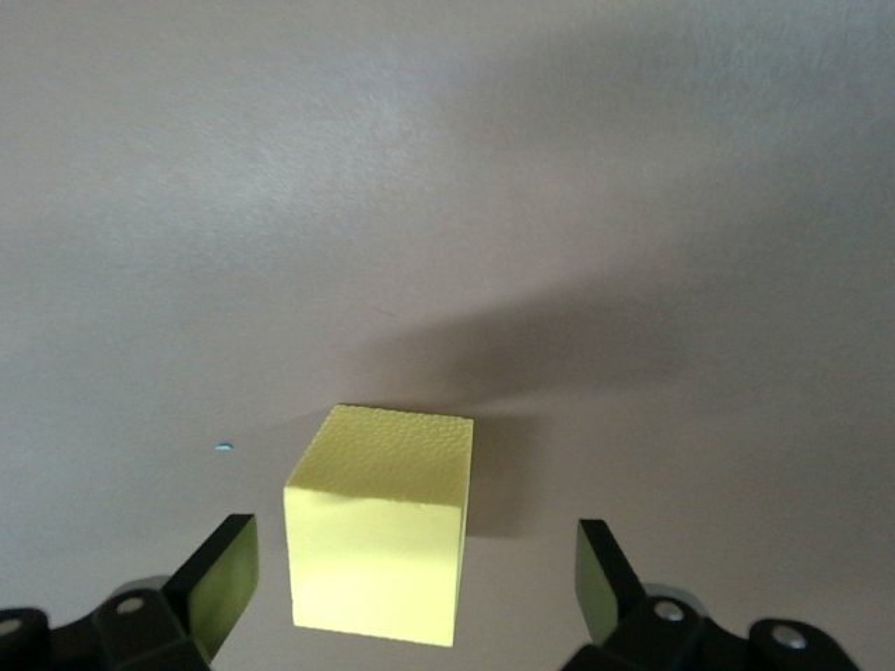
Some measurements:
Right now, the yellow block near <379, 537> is 2 centimeters from the gripper tips.
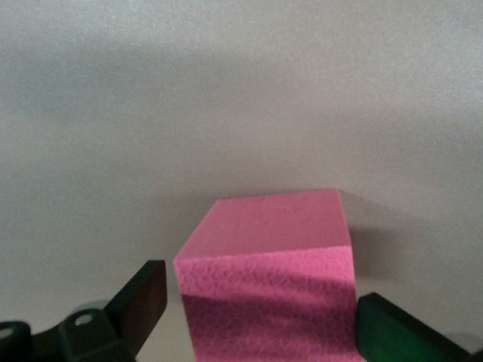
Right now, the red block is 5 centimeters from the gripper tips.
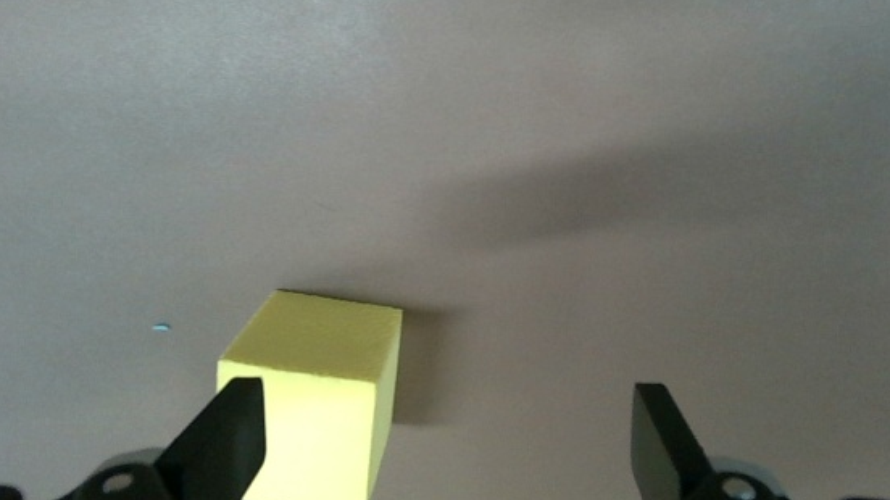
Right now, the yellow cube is 9 centimeters from the gripper tips.
